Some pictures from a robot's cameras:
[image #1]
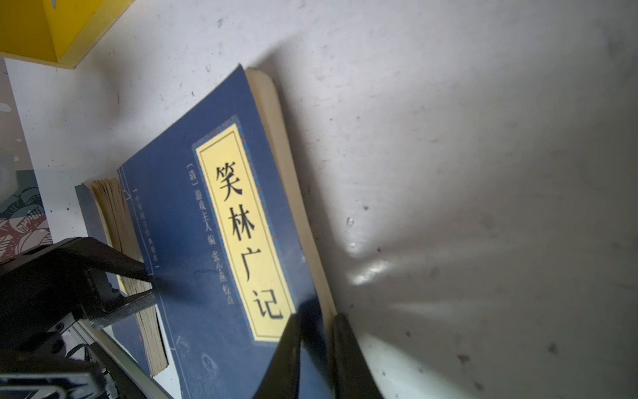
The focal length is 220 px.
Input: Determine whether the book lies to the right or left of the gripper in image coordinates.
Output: left
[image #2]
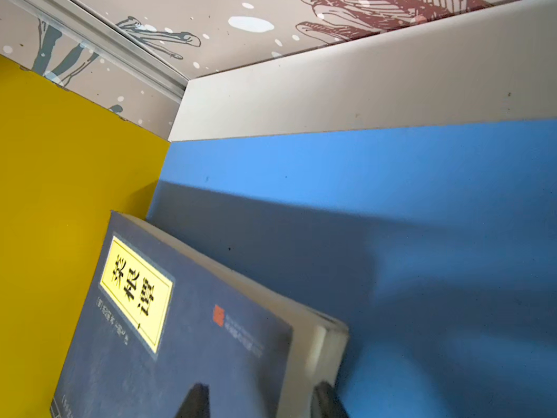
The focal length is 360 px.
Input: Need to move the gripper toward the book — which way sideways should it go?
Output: left
